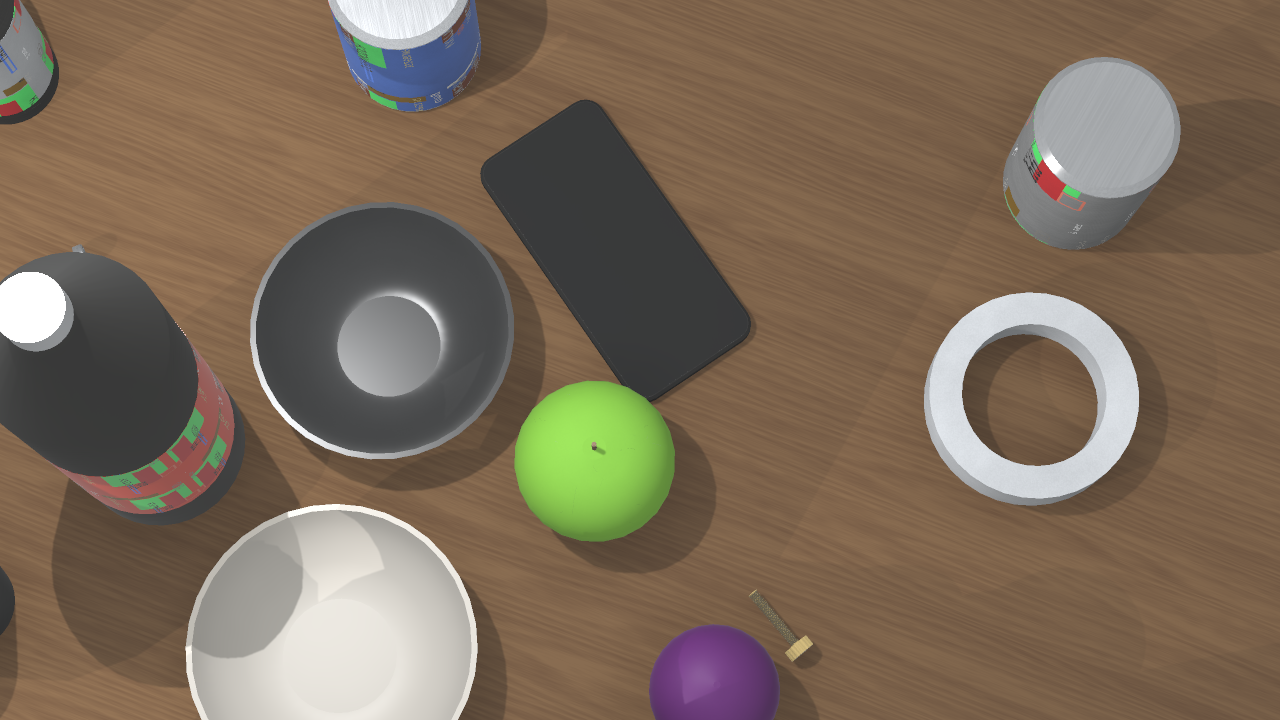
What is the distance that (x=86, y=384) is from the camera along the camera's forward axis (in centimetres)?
106.6

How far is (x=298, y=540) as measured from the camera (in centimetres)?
129.5

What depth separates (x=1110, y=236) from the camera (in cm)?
134.4

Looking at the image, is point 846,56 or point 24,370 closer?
point 24,370

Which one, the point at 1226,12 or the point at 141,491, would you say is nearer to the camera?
the point at 141,491

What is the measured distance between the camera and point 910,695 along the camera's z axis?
130.5 cm

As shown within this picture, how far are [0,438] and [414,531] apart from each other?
0.23m

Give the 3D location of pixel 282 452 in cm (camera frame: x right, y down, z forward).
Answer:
(-18.9, 4.9, 132.9)

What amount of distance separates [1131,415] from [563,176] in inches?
12.90

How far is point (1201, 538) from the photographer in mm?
1324

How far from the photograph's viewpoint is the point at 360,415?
1325 millimetres

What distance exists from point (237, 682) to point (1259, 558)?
0.54 meters

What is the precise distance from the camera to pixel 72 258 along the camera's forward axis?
3.607 feet

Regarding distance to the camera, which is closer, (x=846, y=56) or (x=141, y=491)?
(x=141, y=491)

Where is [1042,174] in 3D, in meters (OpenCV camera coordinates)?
(0.204, -0.094, 1.271)

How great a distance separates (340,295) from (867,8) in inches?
13.01

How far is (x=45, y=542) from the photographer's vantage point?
1.32 meters
